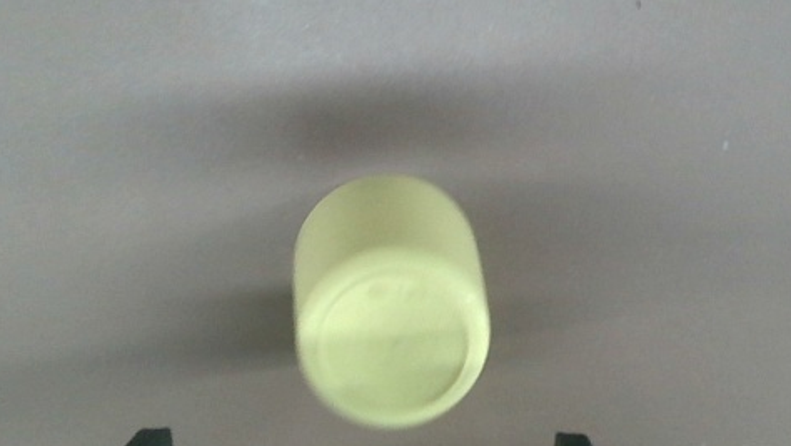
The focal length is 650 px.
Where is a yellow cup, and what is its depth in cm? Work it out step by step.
Pixel: (392, 319)
Edges: (296, 307), (484, 296)
Apparent size = √((484 - 296)² + (307 - 296)²) = 188 px
Physical size ≈ 5.6 cm
Distance = focal length · physical size / apparent size = 650 · 5.6 / 188 = 19.4 cm
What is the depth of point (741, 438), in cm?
29.9
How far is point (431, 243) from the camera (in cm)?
19.7
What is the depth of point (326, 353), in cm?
18.6
